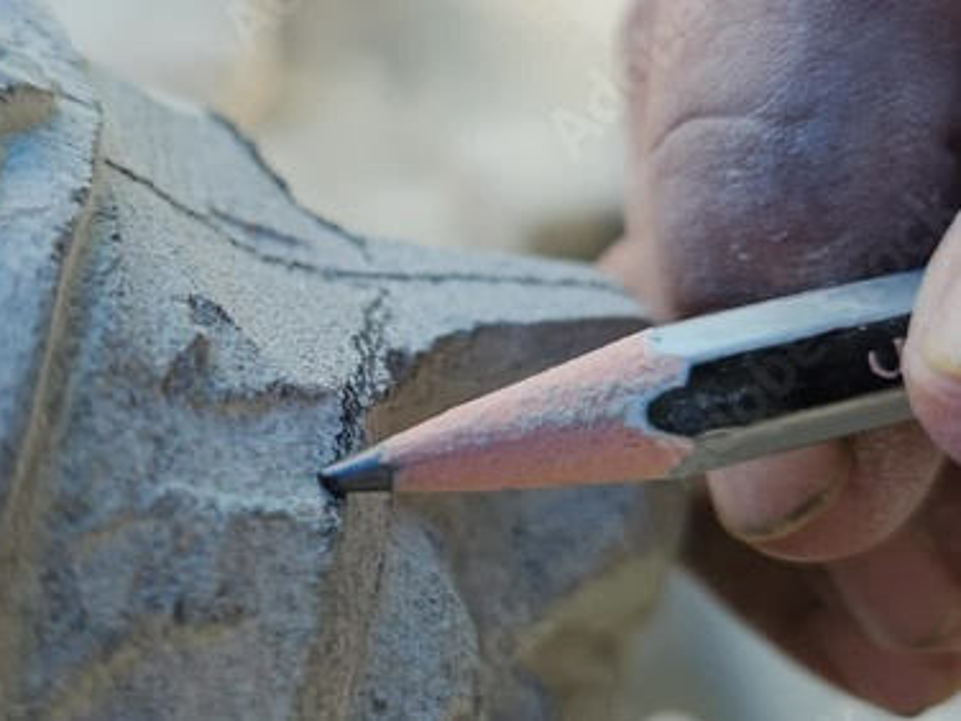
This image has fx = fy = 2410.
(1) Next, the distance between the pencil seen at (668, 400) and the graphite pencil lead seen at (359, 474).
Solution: About 1.7cm.
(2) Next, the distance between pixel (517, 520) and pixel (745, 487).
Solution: About 1.5cm.
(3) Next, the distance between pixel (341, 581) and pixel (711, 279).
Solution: About 4.0cm.
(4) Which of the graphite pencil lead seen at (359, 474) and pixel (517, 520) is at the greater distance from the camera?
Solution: Pixel (517, 520).
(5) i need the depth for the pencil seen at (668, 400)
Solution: About 13.0cm.
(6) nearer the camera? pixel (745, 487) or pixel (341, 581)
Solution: Pixel (341, 581).
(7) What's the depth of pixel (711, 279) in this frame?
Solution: About 15.7cm.
